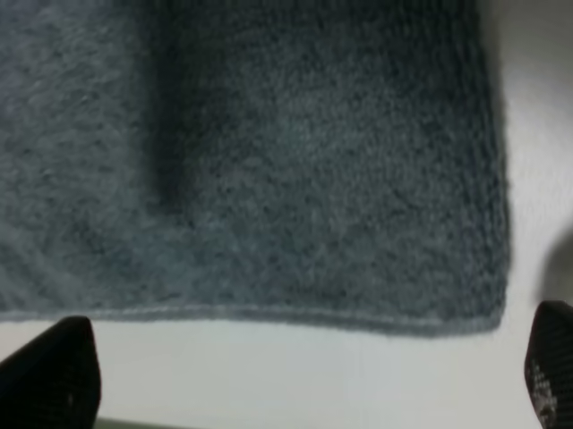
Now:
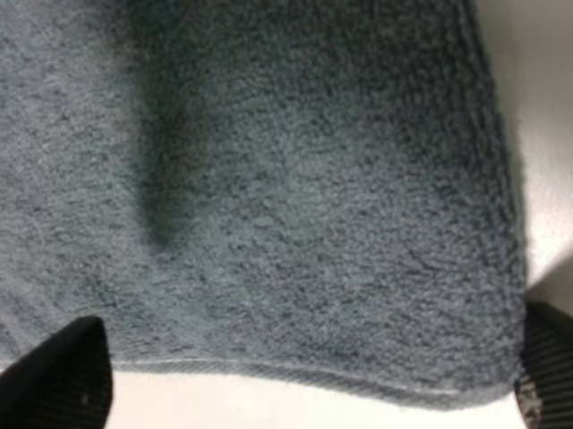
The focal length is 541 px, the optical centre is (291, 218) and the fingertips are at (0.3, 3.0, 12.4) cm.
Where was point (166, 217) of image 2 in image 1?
[157, 159]
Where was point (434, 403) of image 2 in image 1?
[420, 332]
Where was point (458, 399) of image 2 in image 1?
[442, 328]
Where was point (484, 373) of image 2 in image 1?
[465, 305]
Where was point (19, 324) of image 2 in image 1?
[5, 274]
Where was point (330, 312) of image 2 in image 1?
[316, 255]
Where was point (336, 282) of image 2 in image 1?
[322, 225]
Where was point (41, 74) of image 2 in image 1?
[35, 8]
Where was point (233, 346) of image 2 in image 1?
[220, 292]
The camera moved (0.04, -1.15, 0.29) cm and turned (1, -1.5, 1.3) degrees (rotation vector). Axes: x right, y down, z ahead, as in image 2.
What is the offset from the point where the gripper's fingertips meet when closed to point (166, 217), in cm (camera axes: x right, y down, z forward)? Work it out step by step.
In image 1: (157, 159)
Lens distortion: small
Without the rotation = (157, 159) rotated by (-1, 1.5, -1.3) degrees = (171, 172)
Shift in y = 172 - 217 = -45 px
Pixels from centre = 172 - 218 = -46 px
Depth = (focal length · move down - pixels from centre · move ahead) / shift = (541 · (-1.15) - (-46) · 0.29) / (-45) = (-622.15 - (-13.34)) / (-45) = -608.81 / (-45) = 13.5 cm
Right of the camera = (x - centre x) · depth / focal length = (166 - 291) · 13.5 / 541 = -3.1 cm
Down from the camera = (y - centre y) · depth / focal length = (217 - 218) · 13.5 / 541 = 0.0 cm
Offset = (right, down, depth) - fingertips = (-3.1, 0.0, 13.5) - (0.3, 3.0, 12.4) = (-3.4, -3.0, 1.1) cm
Would closing now pinch that exact spot? no
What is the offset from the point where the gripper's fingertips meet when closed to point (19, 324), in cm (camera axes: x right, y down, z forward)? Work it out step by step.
In image 1: (5, 274)
Lens distortion: small
Without the rotation = (5, 274) rotated by (-1, 1.5, -1.3) degrees = (24, 289)
Shift in y = 289 - 324 = -35 px
Pixels from centre = 289 - 218 = 71 px
Depth = (focal length · move down - pixels from centre · move ahead) / shift = (541 · (-1.15) - 71 · 0.29) / (-35) = (-622.15 - 20.59) / (-35) = -642.74 / (-35) = 18.4 cm
Right of the camera ≈ -9.1 cm
Down from the camera ≈ 3.6 cm
Offset = (right, down, depth) - fingertips = (-9.1, 3.6, 18.4) - (0.3, 3.0, 12.4) = (-9.4, 0.6, 6.0) cm
Would closing now pinch that exact spot? no
